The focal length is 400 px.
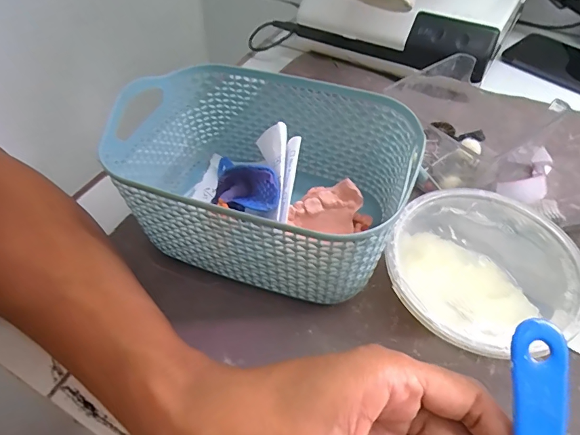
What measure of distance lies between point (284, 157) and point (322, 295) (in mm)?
86

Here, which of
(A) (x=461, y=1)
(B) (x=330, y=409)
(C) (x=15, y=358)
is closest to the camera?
(B) (x=330, y=409)

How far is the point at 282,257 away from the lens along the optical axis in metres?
0.206

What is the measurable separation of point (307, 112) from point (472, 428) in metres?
0.202

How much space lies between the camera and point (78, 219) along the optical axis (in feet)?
0.730

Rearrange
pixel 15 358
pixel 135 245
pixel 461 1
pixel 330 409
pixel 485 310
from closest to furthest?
1. pixel 330 409
2. pixel 485 310
3. pixel 15 358
4. pixel 135 245
5. pixel 461 1

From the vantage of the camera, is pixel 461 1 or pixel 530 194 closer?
pixel 530 194

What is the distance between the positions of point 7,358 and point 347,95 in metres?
0.258

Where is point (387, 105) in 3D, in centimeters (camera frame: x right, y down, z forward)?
(6.0, -6.8, 24.5)

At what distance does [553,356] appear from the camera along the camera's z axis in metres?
0.159

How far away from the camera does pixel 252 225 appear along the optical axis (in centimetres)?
19.2

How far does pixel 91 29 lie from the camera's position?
0.447 m

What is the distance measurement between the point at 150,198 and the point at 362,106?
0.141m

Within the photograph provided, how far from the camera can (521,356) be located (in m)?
0.158

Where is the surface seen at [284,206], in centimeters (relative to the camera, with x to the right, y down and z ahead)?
(-0.3, -0.7, 23.9)

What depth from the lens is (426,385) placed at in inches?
6.42

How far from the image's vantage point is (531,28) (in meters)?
0.461

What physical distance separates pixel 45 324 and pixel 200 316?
0.081 metres

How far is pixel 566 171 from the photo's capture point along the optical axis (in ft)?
1.069

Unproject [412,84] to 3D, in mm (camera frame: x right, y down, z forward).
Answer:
(93, -102, 307)

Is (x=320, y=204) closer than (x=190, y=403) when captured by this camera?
No

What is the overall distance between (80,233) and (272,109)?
0.474 ft

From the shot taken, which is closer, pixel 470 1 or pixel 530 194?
pixel 530 194
